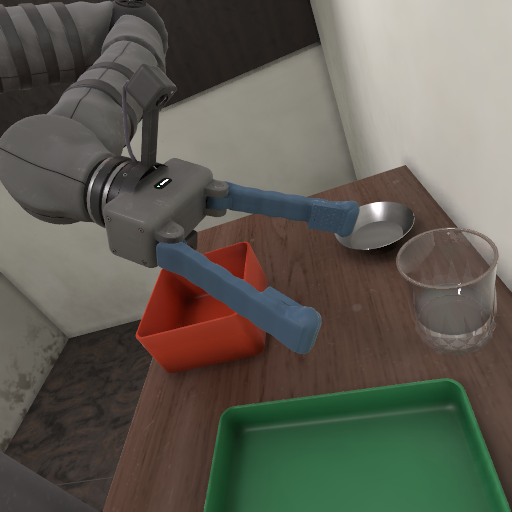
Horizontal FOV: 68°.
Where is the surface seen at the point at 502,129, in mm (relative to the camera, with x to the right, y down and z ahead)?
(183, -94, 279)

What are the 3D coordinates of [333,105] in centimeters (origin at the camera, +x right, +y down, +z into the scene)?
(26.3, -51.0, 127.6)

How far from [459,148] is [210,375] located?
0.352 m

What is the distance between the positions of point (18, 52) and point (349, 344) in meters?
0.509

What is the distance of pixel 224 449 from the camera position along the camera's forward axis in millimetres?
324

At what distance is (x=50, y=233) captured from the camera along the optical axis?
1.668 metres

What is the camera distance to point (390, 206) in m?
0.507

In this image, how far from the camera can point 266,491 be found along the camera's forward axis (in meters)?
0.303

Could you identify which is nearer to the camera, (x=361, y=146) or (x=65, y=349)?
(x=361, y=146)

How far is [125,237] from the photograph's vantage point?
0.903ft

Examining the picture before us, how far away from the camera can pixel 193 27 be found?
1142 mm

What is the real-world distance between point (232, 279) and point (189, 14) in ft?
3.803

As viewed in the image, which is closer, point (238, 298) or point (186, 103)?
point (238, 298)

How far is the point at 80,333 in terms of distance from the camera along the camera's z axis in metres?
2.079

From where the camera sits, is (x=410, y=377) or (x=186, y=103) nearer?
(x=410, y=377)

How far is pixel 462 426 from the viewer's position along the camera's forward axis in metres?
0.284

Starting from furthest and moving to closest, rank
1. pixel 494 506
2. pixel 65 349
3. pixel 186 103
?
pixel 65 349 > pixel 186 103 > pixel 494 506

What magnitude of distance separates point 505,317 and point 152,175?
1.101ft

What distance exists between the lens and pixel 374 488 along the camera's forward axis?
27.6cm

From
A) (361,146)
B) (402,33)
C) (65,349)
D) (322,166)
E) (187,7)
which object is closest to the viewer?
(402,33)

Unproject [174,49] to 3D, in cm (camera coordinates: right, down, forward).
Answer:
(-25.6, -64.8, 118.1)

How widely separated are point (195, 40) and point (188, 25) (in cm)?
4.3

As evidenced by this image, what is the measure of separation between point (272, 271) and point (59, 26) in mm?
411
